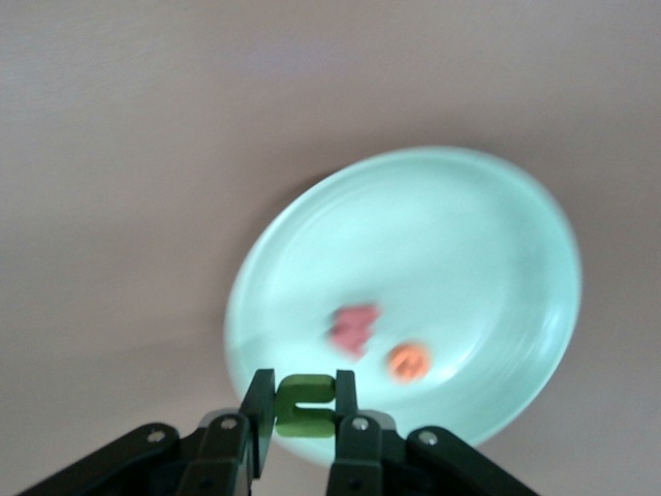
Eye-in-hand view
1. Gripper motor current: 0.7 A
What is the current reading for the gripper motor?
0.7 A
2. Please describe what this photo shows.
A black gripper reaches in from the bottom of the view, with a pale aqua plate beyond it on a plain greyish-beige surface. A small pink item and a small round orange item sit on the plate, and a small green S-shaped piece is between the gripper's fingers. The plate and background are rather blurry.
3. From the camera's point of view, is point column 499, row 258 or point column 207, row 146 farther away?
Point column 499, row 258 is the more distant one.
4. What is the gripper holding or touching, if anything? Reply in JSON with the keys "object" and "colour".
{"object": "small S-shaped piece", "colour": "green"}
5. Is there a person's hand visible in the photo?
No, there isn't.
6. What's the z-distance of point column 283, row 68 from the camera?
Roughly 194 millimetres.
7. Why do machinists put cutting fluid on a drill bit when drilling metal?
It cools and lubricates the bit, so it cuts more smoothly and stays sharp longer.
